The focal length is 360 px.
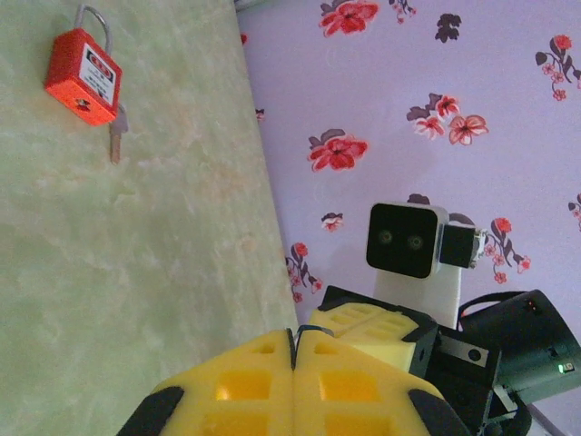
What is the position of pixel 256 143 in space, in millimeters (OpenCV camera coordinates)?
(-62, -135, 646)

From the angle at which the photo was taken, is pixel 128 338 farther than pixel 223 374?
Yes

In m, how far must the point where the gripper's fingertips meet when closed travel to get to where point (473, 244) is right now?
0.146

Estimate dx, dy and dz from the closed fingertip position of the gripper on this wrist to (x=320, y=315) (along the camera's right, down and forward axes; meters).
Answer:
(0.013, 0.016, 0.070)

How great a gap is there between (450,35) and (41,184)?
0.724 meters

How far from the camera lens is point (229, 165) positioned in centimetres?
48.4

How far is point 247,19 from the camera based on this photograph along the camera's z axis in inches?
29.75

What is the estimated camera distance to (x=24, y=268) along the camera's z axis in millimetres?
173

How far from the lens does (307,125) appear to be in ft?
2.365

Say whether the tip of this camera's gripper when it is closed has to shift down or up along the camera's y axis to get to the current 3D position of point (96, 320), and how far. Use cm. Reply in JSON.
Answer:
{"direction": "down", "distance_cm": 3.1}

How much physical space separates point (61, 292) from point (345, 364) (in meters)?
0.179

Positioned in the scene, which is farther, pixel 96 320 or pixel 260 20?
pixel 260 20

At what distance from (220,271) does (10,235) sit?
228mm

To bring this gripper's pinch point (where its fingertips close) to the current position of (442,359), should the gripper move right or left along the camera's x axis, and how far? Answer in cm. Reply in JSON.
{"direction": "right", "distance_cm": 8.2}

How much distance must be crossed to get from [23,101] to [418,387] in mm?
233

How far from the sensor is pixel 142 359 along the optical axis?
0.239m

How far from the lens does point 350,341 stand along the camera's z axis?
0.459 ft

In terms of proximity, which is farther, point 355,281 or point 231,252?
point 355,281

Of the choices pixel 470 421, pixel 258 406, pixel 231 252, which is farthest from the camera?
pixel 231 252

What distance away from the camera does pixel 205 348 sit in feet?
1.051

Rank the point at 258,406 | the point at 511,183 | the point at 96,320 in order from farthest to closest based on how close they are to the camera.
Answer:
1. the point at 511,183
2. the point at 96,320
3. the point at 258,406

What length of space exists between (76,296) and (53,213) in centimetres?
4.8

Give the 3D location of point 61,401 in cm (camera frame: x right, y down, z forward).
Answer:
(-11.5, 9.2, 17.7)

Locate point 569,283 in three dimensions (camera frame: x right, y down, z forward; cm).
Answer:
(48.6, 11.5, 61.5)

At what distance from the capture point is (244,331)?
1.354 feet

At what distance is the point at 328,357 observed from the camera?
75 millimetres

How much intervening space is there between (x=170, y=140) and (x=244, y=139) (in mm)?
249
